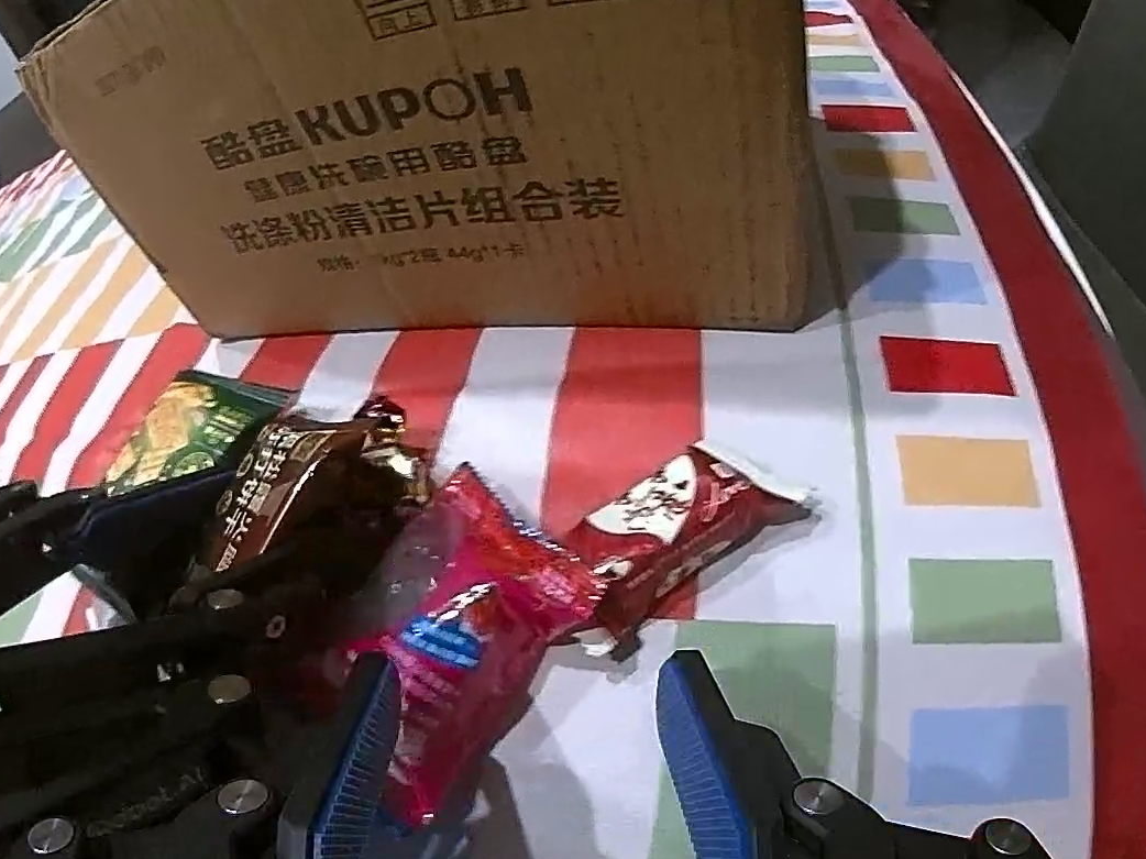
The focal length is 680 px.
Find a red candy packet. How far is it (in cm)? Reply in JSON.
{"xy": [704, 504], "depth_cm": 14.6}
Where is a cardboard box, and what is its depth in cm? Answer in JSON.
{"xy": [496, 72], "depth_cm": 13.2}
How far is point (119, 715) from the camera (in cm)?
9.0
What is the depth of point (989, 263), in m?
0.18
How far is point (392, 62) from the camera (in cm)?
13.4
